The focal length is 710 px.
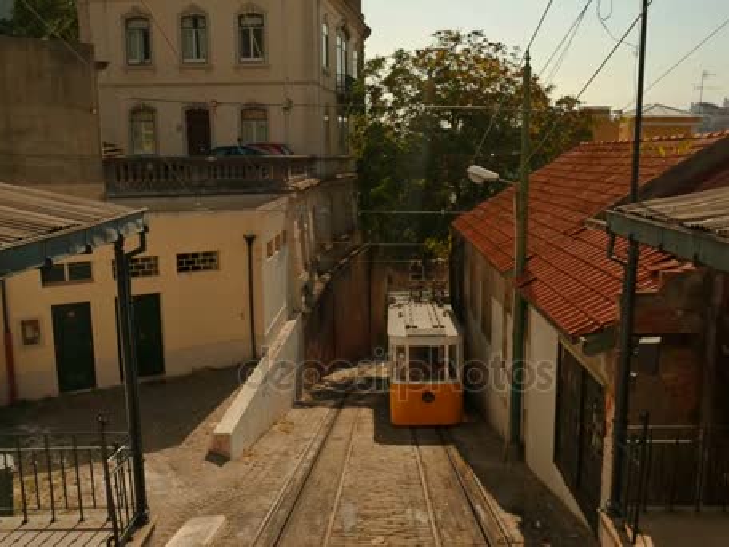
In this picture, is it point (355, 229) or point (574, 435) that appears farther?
point (355, 229)

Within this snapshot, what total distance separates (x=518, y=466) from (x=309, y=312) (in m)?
11.1

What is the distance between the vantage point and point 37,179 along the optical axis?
18.1 meters

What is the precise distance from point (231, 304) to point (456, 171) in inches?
486

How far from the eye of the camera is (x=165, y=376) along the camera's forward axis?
669 inches

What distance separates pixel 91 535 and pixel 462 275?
17712 millimetres

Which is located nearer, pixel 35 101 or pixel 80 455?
pixel 80 455

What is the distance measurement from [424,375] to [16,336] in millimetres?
8833

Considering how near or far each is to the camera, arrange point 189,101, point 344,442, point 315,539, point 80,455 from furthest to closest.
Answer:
point 189,101 → point 344,442 → point 80,455 → point 315,539

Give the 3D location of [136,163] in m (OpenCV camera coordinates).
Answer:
(-5.66, -2.73, 17.96)

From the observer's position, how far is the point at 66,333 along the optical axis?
51.0ft

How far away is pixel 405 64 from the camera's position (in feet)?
92.1

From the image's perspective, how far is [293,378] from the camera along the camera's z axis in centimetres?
2028

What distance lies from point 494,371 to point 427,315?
2512 mm

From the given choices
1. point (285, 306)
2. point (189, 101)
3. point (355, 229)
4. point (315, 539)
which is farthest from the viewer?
point (355, 229)

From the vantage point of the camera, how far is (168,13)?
29470mm

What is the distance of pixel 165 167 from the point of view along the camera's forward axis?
1809cm

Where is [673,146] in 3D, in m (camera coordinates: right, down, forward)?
(5.92, -2.43, 13.35)

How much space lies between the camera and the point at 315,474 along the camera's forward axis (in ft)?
42.6

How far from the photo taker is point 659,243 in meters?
5.77

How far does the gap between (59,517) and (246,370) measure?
9.40m

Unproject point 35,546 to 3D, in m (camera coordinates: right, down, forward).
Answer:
(-3.25, 2.70, 7.20)

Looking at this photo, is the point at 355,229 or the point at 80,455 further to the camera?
the point at 355,229
